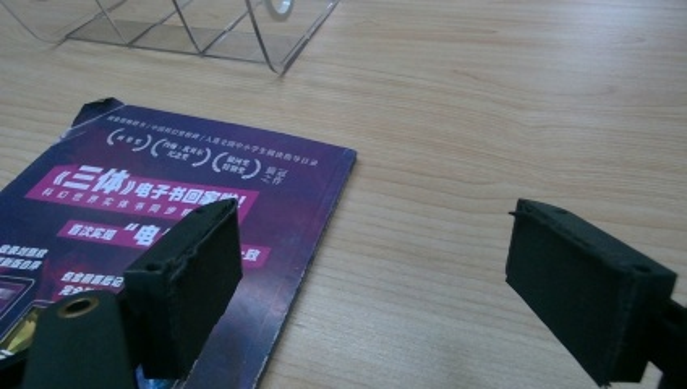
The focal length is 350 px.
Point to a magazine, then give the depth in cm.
[164, 213], 18 centimetres
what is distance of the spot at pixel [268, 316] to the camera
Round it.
14 centimetres.
